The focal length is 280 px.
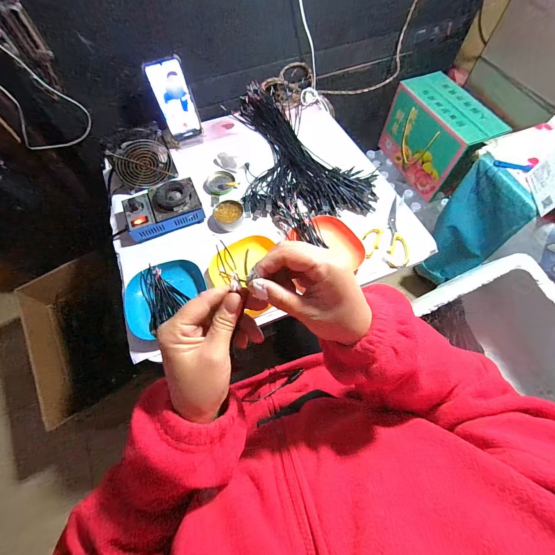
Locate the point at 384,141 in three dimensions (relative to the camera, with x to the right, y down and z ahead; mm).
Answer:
(400, -511, 1050)

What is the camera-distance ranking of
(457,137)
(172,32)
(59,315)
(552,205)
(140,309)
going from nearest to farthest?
(140,309) < (552,205) < (172,32) < (457,137) < (59,315)

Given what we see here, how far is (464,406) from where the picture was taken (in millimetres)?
289

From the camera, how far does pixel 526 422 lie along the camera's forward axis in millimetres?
252

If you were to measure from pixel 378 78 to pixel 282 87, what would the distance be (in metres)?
0.321

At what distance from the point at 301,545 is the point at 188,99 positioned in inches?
30.20

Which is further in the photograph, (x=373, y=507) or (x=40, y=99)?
(x=40, y=99)

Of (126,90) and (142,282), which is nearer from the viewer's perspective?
(142,282)

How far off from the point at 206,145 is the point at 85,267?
1.931 ft

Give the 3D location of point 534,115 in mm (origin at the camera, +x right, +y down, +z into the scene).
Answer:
(671, -422, 731)

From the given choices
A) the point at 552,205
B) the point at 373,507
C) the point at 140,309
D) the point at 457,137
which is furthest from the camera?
the point at 457,137

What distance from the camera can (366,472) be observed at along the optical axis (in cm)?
24.9

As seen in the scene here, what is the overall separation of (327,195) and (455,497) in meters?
0.503

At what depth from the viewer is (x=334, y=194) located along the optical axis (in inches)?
23.24

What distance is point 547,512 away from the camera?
0.582ft

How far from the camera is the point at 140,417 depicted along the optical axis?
0.809 ft

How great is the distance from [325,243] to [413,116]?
0.652m

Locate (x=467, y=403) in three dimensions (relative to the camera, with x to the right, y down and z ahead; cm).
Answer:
(19.7, 13.0, 29.0)

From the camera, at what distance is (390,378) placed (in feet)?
0.788

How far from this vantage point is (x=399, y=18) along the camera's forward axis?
0.731 meters

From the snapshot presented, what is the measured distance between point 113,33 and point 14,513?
1.590m

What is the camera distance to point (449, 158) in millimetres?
830

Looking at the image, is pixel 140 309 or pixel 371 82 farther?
pixel 371 82
